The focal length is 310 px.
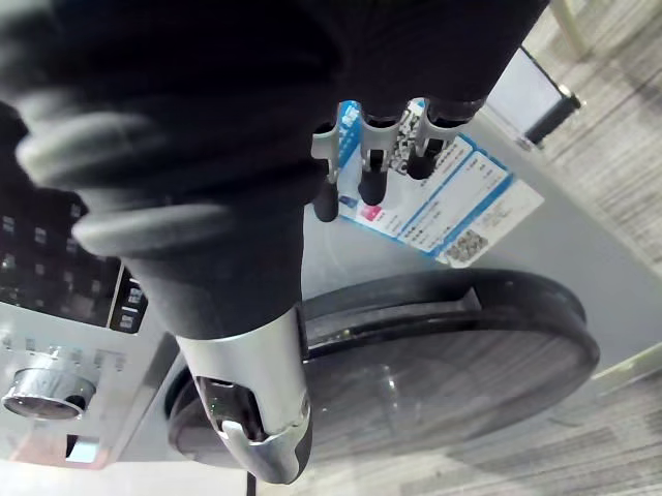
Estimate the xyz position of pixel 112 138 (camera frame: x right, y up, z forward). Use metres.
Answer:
(-0.027, 0.015, 0.039)

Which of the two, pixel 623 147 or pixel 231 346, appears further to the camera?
pixel 623 147

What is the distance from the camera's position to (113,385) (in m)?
0.22

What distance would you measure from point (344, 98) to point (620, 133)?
0.78 meters

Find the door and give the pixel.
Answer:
(446, 352)

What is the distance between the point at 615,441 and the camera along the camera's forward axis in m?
0.48

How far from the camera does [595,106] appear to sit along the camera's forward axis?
62.8cm

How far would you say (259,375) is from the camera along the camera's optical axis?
0.218 ft

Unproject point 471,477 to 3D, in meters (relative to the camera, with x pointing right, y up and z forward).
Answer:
(0.315, -0.467, 0.659)

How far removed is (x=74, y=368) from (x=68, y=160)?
22.5 centimetres

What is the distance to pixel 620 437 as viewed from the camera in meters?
0.47

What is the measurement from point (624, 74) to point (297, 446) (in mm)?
884

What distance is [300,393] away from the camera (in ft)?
0.25

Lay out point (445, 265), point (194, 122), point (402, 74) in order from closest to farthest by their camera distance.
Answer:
point (194, 122) < point (402, 74) < point (445, 265)

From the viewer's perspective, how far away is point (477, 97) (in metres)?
0.08

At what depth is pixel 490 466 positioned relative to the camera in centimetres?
62.6

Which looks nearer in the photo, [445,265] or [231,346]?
[231,346]

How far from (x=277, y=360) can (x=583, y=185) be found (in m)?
0.77
